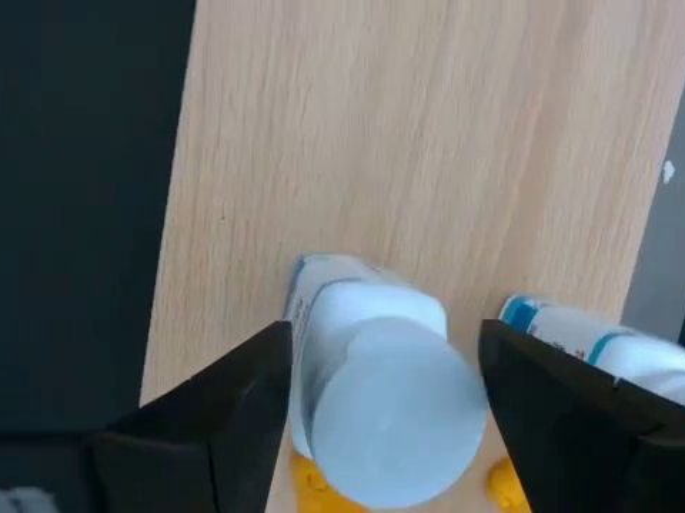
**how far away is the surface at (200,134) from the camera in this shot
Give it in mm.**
156mm

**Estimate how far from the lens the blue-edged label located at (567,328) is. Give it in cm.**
15.6cm

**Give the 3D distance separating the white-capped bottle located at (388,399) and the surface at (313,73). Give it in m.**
0.119m

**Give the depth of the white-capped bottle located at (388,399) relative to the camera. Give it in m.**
0.085m

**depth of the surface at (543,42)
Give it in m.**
0.176m

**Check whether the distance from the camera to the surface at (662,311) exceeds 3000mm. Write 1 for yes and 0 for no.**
0

